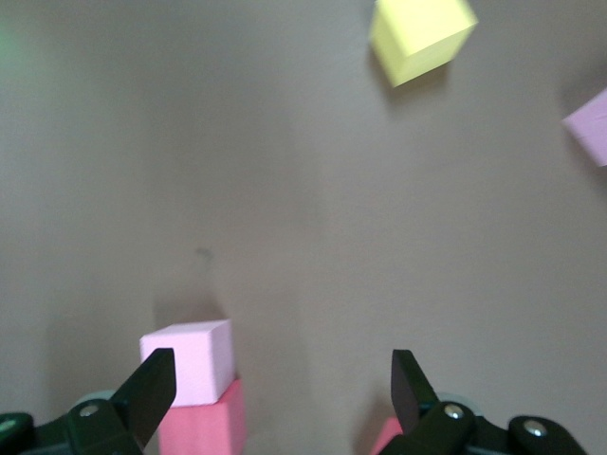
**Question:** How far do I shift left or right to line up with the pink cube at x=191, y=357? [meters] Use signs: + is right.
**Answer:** -0.086

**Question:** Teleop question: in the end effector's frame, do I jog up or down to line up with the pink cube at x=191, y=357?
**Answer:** down

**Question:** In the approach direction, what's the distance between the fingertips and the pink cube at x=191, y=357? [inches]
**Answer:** 5.4

